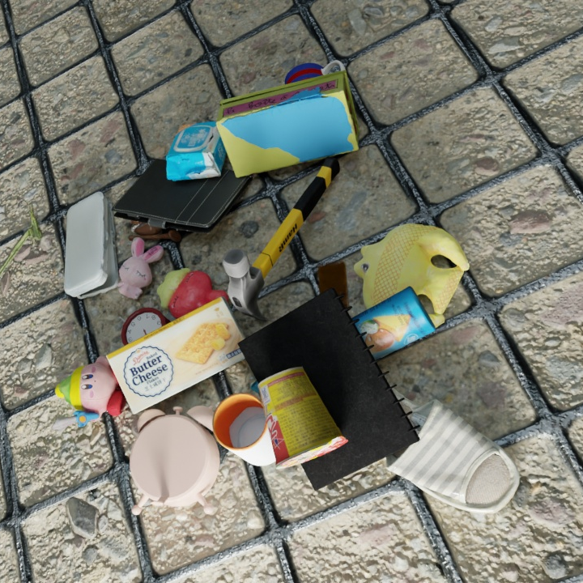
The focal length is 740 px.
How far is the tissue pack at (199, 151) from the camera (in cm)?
132.9
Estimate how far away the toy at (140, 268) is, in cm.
130.5
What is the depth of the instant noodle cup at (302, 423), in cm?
98.6
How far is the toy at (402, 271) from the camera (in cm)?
109.9
